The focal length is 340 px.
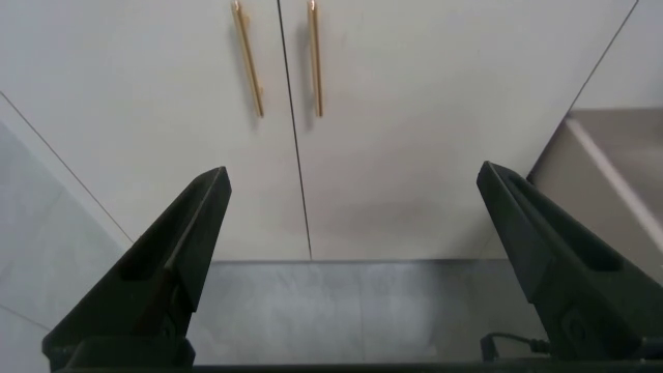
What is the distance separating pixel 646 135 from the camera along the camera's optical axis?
1.659 ft

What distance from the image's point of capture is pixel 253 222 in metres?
0.69

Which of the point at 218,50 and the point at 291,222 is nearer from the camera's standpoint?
the point at 218,50

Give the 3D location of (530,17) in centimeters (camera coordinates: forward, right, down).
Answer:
(35.9, 21.7, -18.7)

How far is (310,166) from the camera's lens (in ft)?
1.79

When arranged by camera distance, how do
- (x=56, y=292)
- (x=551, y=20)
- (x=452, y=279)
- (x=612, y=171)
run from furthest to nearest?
1. (x=452, y=279)
2. (x=56, y=292)
3. (x=612, y=171)
4. (x=551, y=20)

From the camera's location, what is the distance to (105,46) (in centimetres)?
37.8

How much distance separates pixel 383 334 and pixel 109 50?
30.97 inches

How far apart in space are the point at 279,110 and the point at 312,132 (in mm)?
59

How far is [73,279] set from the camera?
0.64 meters

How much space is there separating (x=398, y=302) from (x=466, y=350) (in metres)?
0.19

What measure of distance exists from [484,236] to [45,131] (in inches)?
32.63

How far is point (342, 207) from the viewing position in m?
0.64

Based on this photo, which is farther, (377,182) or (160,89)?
(377,182)

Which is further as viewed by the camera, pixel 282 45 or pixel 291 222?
pixel 291 222

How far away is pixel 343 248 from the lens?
77.3 cm

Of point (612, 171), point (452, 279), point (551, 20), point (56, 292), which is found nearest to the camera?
point (551, 20)

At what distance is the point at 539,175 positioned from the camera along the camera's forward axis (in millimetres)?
595

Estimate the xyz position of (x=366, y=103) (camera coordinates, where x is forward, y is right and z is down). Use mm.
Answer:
(449, 47, -115)

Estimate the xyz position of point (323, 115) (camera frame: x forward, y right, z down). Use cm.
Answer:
(46.3, -1.0, -10.1)

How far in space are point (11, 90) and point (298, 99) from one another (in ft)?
1.23

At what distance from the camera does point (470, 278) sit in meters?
0.91
